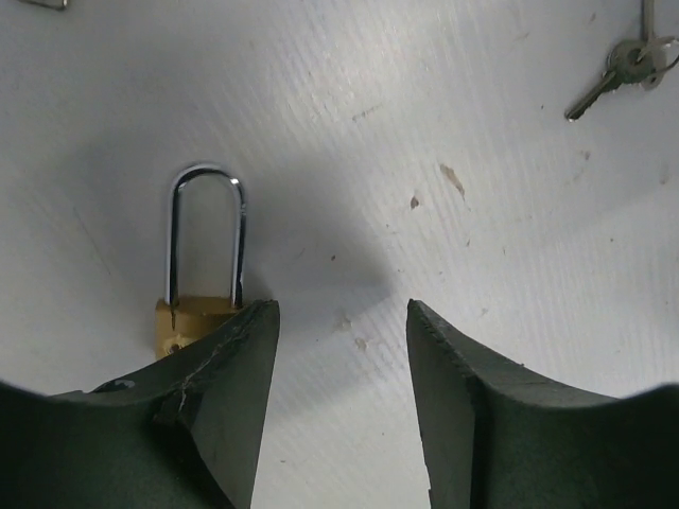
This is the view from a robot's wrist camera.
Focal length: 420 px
the spot at pixel column 340, row 365 distance from viewpoint:
7 in
range offset the spot at pixel column 552, row 31 behind the spot at pixel column 23, row 462:
4 in
measured depth of the spot at pixel column 620, row 142:
6 in
the spot at pixel column 9, row 223 vs the spot at pixel column 164, row 488 depth delta:
2 in
depth reading for the spot at pixel column 422, row 368:
5 in
